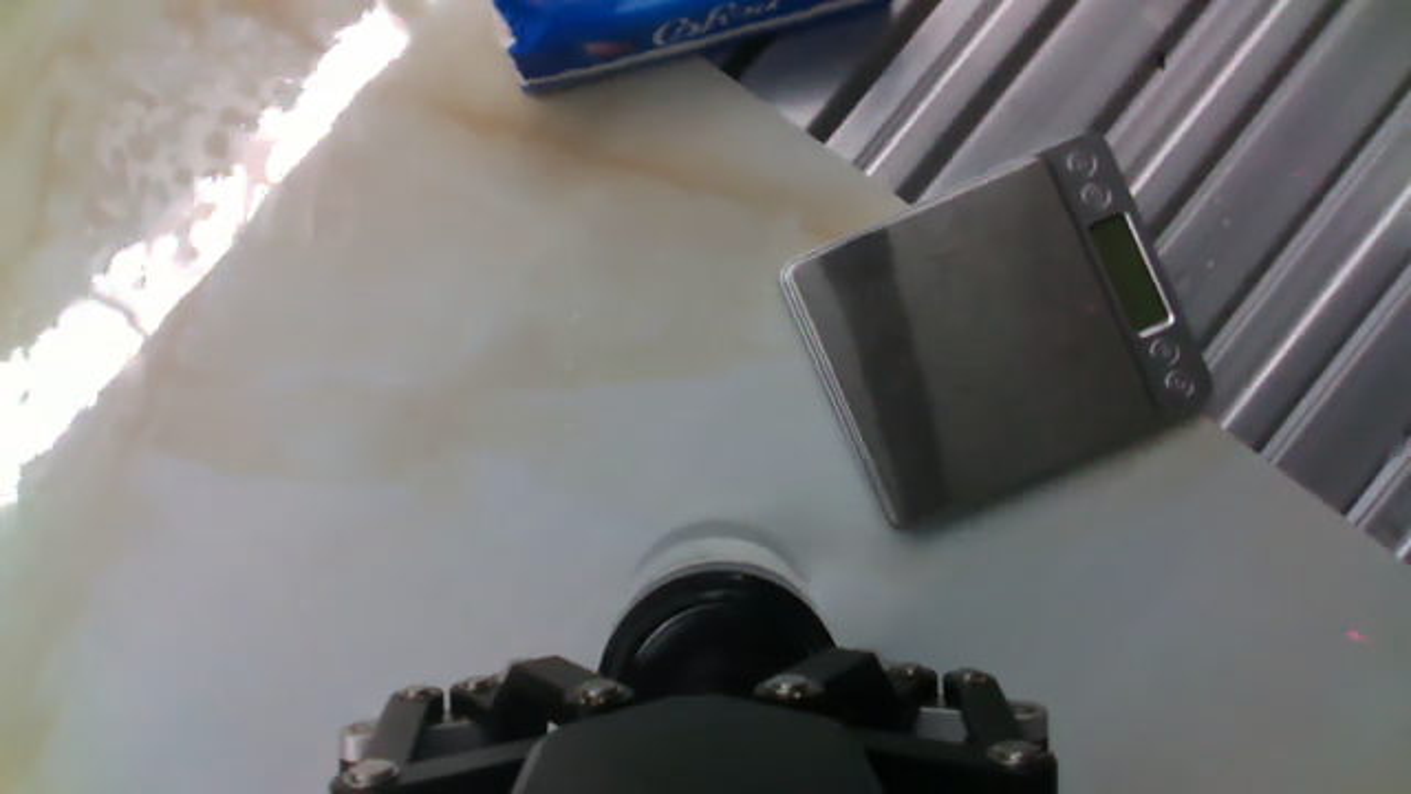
- Q: distance between the small grey scale at <993, 320> and the lid at <711, 631> in centimetres?
- 16.5 cm
- Wider than 9 cm? I mean the small grey scale at <993, 320>. Reply YES or NO.
- YES
- Depth check: which is nearer the camera, the lid at <711, 631> or the small grey scale at <993, 320>?
- The lid
